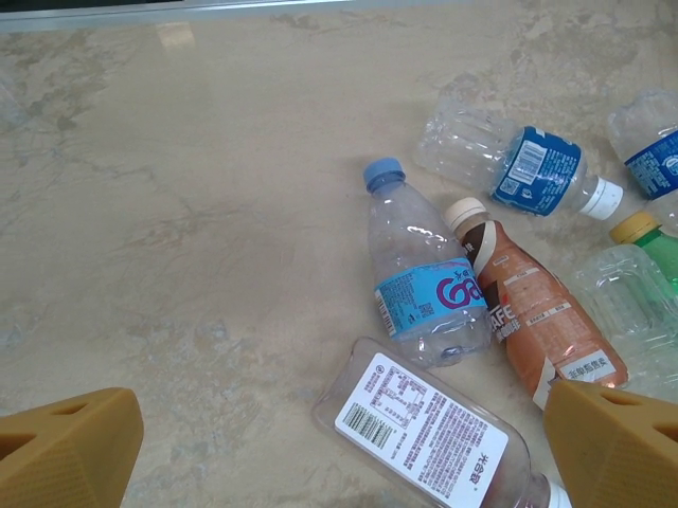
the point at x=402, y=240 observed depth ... 29.4 cm.
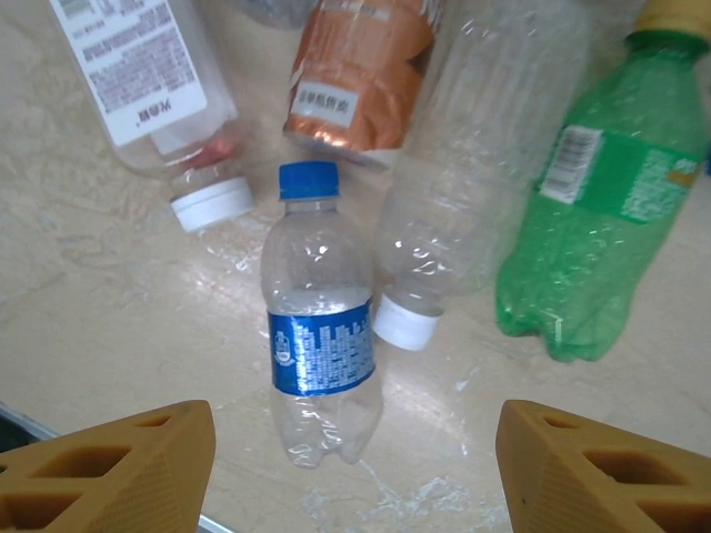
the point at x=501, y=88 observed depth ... 17.3 cm.
